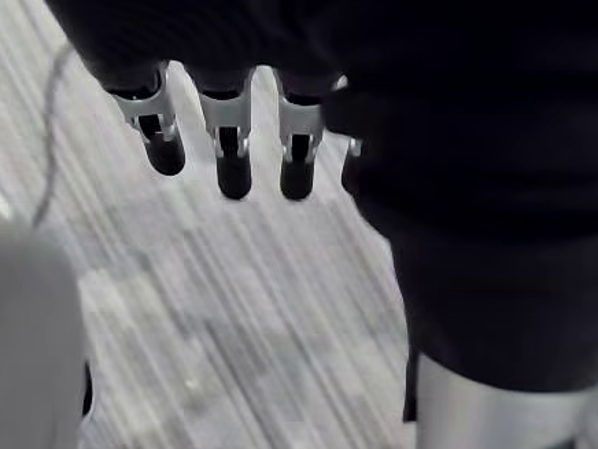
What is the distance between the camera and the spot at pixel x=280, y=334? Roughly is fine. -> Roughly 0.65 m.
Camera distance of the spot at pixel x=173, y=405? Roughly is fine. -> Roughly 0.59 m.
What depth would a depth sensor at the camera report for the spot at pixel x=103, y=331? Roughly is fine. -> Roughly 0.57 m.
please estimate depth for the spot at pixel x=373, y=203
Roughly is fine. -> Roughly 0.07 m.
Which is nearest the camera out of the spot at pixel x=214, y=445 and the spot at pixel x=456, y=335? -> The spot at pixel x=456, y=335.
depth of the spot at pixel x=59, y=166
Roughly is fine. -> Roughly 0.58 m.
